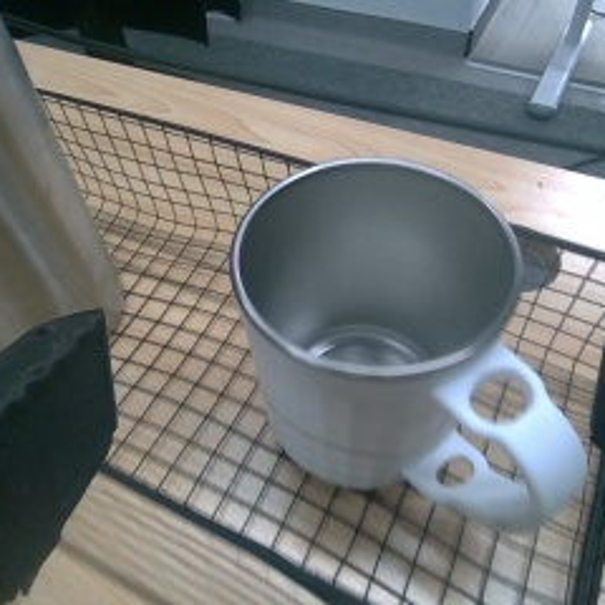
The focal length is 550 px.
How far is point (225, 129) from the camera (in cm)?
38.2
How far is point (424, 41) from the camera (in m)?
1.618
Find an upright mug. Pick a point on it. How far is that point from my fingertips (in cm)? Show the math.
Where the fingertips would meet: pixel (347, 333), depth ≈ 11.2 cm
Upright mug: pixel (376, 313), depth ≈ 23.8 cm
Forward = object depth - fingertip depth = 23.8 - 11.2 = 12.6 cm
Right of the fingertips ≈ 2.3 cm
Down from the fingertips ≈ -0.1 cm
Straight-line distance = sqrt(forward^2 + right^2 + down^2) = sqrt(12.6^2 + 2.3^2 + (-0.1)^2) = 12.8 cm
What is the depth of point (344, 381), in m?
0.145
